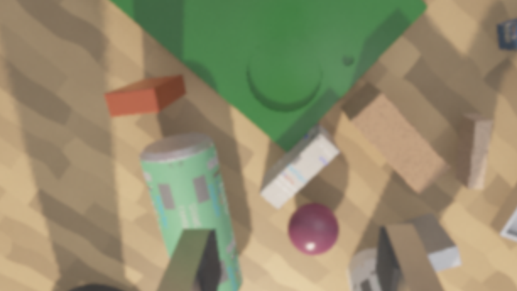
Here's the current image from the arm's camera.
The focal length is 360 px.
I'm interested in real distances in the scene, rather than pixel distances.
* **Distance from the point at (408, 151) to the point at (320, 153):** 60 millimetres
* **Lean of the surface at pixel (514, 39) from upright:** 0 degrees
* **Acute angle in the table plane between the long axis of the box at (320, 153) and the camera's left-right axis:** 48 degrees
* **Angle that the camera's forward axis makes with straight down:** 19 degrees
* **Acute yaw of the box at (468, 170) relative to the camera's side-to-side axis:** 84 degrees
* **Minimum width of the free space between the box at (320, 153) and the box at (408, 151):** 20 millimetres
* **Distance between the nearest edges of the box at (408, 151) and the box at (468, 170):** 25 millimetres
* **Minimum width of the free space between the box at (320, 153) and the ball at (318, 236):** 16 millimetres
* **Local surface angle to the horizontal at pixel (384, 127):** 0 degrees
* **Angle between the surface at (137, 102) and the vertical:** 90 degrees
